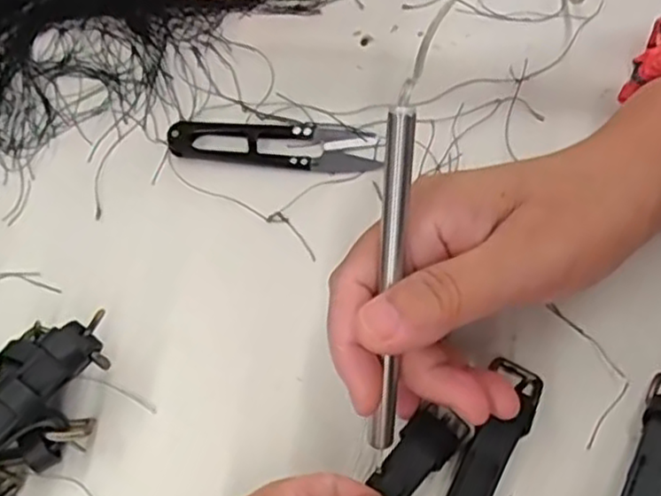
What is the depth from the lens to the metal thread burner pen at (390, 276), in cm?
23.8
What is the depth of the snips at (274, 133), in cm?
33.3
